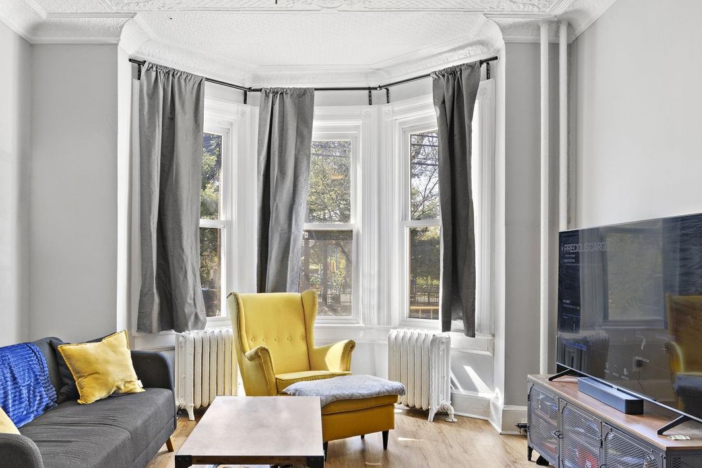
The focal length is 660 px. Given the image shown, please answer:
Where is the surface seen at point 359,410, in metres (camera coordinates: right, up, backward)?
(0.05, -1.10, -4.00)

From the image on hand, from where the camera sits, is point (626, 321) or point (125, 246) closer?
point (626, 321)

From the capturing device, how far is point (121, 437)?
2.86m

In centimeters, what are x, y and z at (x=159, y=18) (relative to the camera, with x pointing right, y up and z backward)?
(-127, 142, -441)

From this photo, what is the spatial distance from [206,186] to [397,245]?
1599 millimetres

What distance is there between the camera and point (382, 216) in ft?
17.6

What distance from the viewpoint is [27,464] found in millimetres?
1971

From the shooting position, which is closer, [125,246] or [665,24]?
[665,24]

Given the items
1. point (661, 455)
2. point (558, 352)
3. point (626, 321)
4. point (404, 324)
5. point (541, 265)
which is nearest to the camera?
point (661, 455)

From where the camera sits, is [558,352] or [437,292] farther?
[437,292]

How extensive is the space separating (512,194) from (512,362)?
113cm

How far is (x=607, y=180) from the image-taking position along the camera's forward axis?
12.8ft

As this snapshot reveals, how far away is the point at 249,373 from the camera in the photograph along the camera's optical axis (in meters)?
4.27

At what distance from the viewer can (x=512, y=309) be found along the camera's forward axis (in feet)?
14.5

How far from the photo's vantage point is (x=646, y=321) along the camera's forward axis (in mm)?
2831

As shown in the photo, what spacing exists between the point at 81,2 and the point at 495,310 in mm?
3431

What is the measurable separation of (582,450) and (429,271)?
2297 mm

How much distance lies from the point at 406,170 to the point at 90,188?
2.39 metres

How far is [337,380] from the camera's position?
4213mm

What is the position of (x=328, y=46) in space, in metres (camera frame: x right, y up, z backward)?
(-0.17, 1.35, -4.90)

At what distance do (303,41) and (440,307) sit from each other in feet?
7.21

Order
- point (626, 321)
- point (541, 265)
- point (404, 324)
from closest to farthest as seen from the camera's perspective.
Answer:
point (626, 321) < point (541, 265) < point (404, 324)

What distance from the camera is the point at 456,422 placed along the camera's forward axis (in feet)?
15.6
